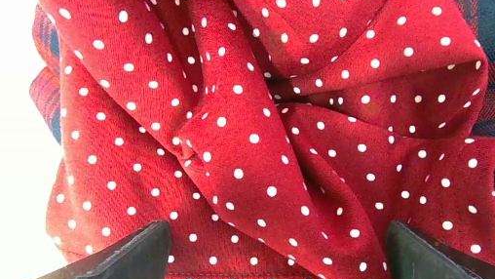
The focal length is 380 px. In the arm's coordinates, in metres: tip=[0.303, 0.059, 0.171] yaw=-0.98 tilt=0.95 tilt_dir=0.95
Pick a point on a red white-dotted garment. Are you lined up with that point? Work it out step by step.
Red white-dotted garment: at (287, 117)
Spot straight below the gripper: (277, 229)
Error right in the image ≈ 0.007 m
Error up in the image ≈ 0.042 m
Image right, in the arm's axes = (cos(yaw), sin(yaw)) = (cos(-0.98), sin(-0.98)) = (0.557, -0.830)
Image up, in the arm's axes = (-sin(yaw), cos(yaw)) = (0.830, 0.557)
Move = error right · image right + error up · image up = 0.007 · (0.557, -0.830) + 0.042 · (0.830, 0.557) = (0.039, 0.018) m
New position = tip + move = (0.303, 0.059) + (0.039, 0.018) = (0.342, 0.077) m
Length of the move = √(0.039² + 0.018²) = 0.043 m
Lined up (within 0.02 m)? 0.043 ≥ 0.02, so no
